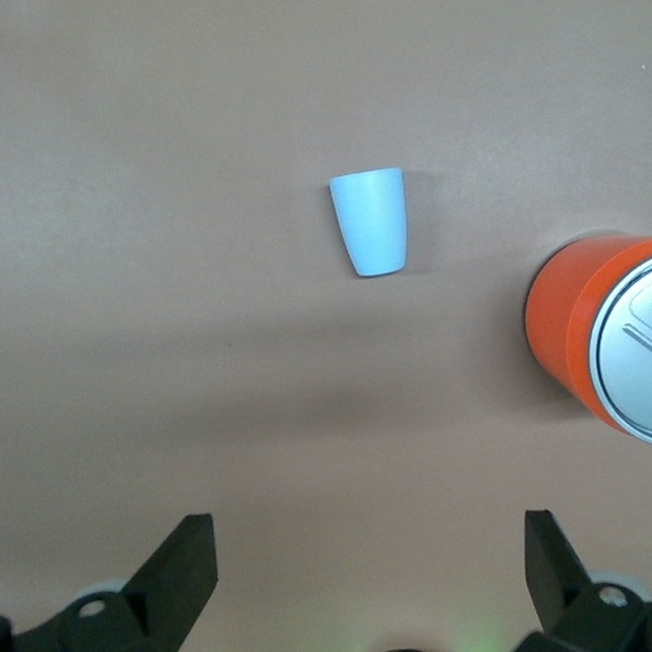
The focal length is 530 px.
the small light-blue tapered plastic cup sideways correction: left by 0.024 metres
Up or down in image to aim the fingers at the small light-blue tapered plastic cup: up
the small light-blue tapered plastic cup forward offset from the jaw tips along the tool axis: 0.383 metres
